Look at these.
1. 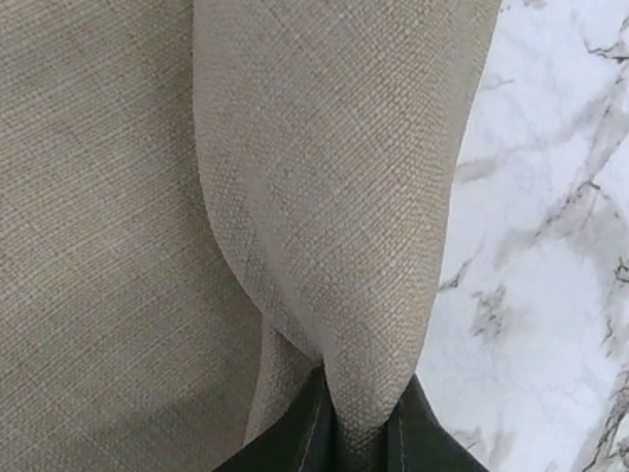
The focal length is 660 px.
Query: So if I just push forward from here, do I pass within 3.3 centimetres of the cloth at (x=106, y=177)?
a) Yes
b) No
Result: b
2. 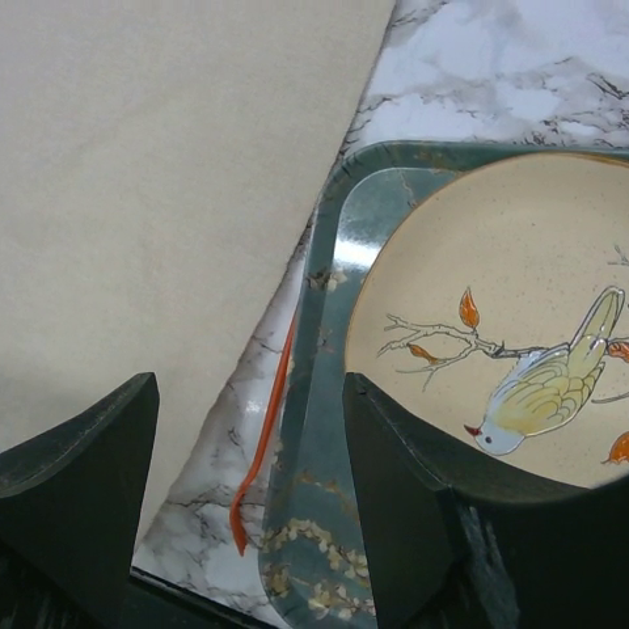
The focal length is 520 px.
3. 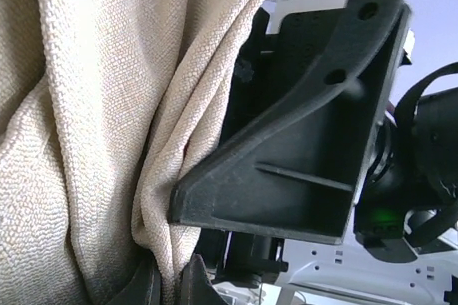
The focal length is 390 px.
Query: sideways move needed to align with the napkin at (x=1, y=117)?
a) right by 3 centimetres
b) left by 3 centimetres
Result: b
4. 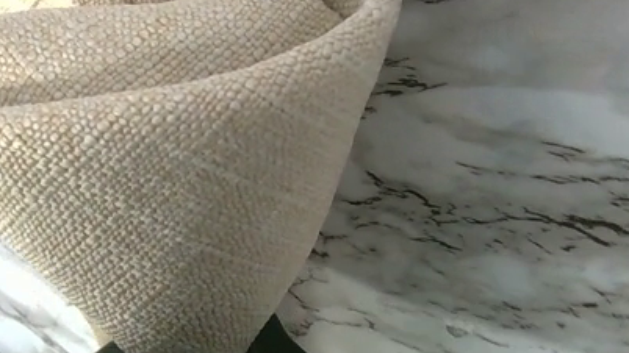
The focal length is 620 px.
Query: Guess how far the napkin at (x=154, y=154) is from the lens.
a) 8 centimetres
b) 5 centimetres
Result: a
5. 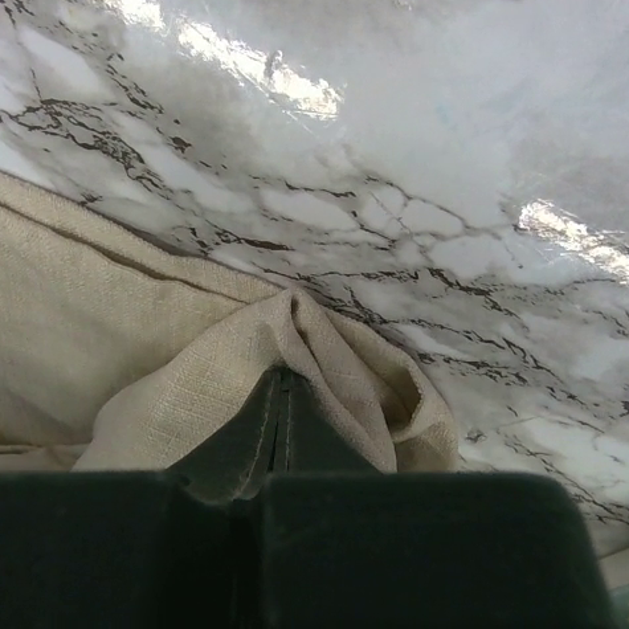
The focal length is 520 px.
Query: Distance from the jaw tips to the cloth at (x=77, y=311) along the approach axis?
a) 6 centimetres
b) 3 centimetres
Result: b
